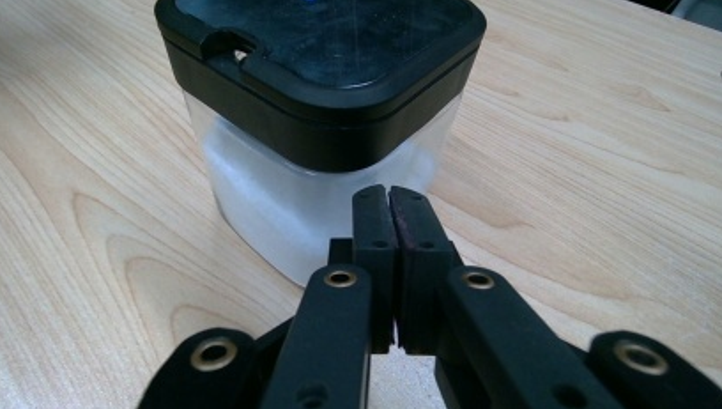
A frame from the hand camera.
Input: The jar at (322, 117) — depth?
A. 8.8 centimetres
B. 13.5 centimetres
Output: A.
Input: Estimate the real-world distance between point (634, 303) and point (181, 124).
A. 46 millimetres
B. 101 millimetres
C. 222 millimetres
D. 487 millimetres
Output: C.
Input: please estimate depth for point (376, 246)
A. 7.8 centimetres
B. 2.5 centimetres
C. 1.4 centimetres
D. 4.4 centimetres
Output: A.
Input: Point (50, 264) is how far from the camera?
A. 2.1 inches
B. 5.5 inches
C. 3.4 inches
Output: B.
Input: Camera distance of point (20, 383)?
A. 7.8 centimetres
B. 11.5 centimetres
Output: B.
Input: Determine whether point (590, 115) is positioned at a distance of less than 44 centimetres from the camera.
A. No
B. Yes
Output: B.
